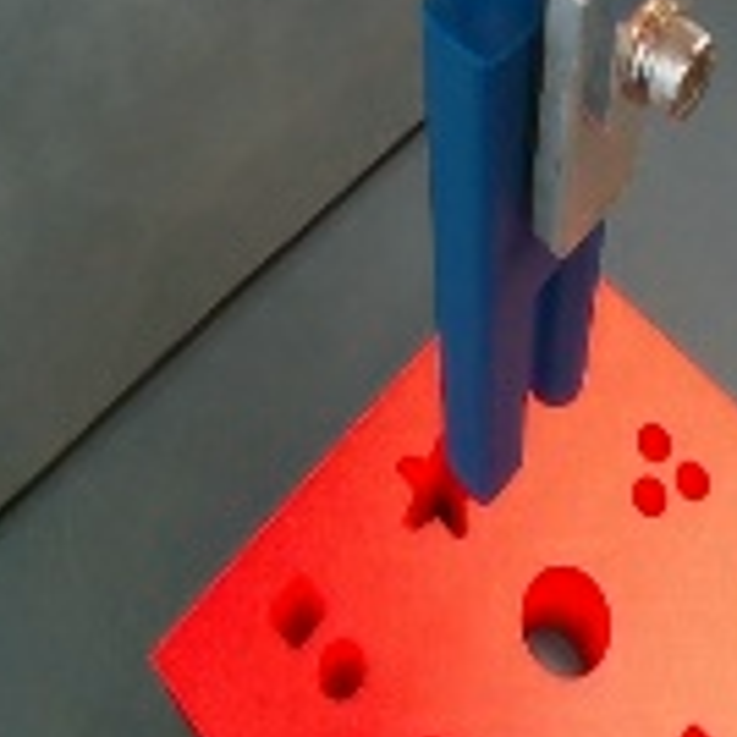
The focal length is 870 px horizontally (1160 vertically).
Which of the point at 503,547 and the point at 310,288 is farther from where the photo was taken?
the point at 310,288

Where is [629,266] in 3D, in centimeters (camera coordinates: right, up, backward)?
(14.6, 4.2, -46.5)

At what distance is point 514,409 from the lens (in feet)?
0.591

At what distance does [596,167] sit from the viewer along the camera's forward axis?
0.135 m

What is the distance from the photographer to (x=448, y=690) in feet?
1.066

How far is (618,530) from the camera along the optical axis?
34.7 cm

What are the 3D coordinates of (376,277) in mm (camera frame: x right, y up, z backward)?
(6, 37, -470)

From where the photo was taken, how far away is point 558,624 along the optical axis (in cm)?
37.3

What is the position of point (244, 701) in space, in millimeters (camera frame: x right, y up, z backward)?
(-44, -92, -328)

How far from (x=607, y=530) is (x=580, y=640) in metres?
0.044

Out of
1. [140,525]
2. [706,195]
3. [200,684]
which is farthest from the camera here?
[706,195]

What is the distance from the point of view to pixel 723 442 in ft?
1.183

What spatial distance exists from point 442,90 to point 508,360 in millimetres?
51

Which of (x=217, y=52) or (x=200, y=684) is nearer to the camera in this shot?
(x=200, y=684)

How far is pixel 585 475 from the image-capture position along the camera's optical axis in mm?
358

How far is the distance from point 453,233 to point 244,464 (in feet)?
0.963

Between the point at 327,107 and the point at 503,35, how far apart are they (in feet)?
1.196

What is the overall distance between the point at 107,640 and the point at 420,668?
0.484 ft

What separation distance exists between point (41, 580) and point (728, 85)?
444 millimetres

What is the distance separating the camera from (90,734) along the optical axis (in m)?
0.377

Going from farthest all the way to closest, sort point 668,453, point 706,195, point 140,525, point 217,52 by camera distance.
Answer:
point 706,195 > point 217,52 > point 140,525 > point 668,453

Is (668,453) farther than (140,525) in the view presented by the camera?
No

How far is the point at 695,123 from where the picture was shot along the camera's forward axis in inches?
20.08
